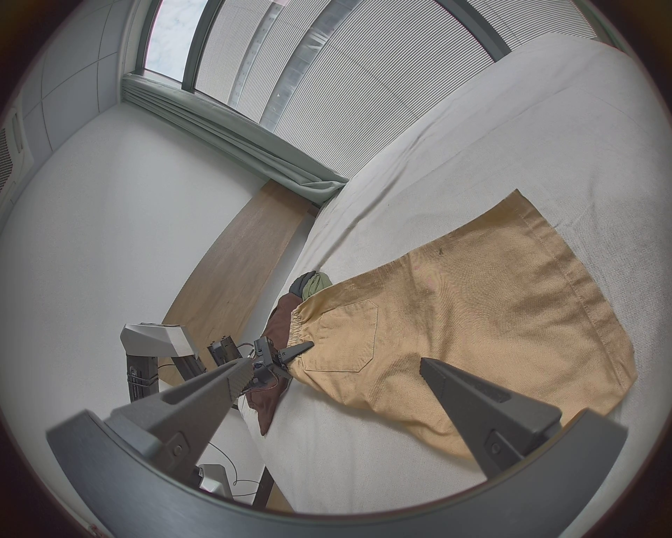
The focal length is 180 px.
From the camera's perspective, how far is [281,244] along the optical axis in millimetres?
1161

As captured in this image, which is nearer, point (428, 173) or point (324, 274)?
point (428, 173)

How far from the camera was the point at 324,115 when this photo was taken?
3.016 ft

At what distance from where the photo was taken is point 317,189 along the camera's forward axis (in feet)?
4.01

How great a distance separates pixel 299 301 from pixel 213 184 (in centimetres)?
113.6

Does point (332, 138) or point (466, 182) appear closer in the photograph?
point (466, 182)

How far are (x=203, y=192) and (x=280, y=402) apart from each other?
1.30 m

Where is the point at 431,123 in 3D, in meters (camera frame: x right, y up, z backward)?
(0.390, 0.593, -0.556)

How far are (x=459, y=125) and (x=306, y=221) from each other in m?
1.15

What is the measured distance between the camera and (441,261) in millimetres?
228

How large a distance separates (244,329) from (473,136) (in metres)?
1.19

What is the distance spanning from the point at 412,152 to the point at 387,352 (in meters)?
0.65

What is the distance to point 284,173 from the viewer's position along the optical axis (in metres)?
1.19

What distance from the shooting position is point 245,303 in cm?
91.2

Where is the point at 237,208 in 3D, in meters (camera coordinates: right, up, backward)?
(-0.664, 0.416, -1.106)

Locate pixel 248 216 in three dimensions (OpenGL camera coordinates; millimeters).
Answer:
(-572, 350, -1098)

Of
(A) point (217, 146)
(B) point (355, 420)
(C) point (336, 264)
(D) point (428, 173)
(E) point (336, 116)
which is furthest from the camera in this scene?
(A) point (217, 146)

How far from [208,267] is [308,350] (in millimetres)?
849

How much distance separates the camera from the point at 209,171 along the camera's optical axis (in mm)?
1064

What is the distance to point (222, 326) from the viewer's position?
809 millimetres

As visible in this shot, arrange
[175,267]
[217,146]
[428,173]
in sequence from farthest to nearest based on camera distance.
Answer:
1. [217,146]
2. [175,267]
3. [428,173]

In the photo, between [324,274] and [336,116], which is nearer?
[324,274]

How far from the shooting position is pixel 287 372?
32.7 centimetres
